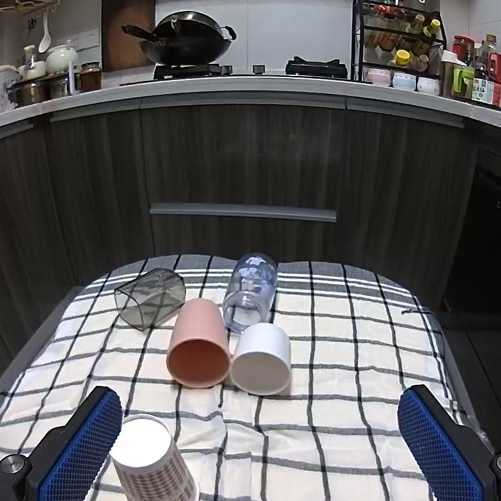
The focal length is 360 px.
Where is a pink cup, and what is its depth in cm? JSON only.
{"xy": [198, 352], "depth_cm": 42.6}
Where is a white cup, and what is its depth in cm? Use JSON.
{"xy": [262, 359], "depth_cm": 38.2}
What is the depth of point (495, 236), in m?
0.77
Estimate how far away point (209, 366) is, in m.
0.42
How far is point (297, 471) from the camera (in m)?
0.32
